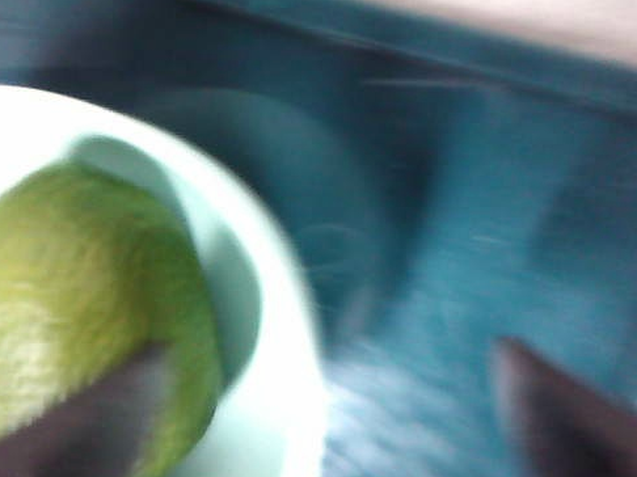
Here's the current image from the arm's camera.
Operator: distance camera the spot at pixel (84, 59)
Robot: Roughly 6.4 in from the viewpoint.
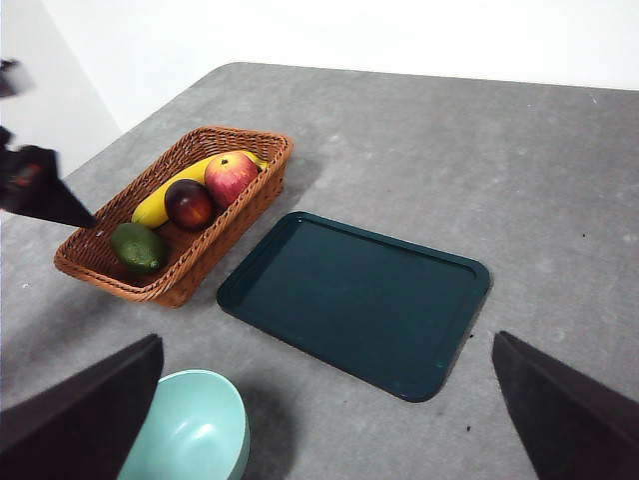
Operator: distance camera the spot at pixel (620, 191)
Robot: Roughly 19.9 in from the viewpoint.
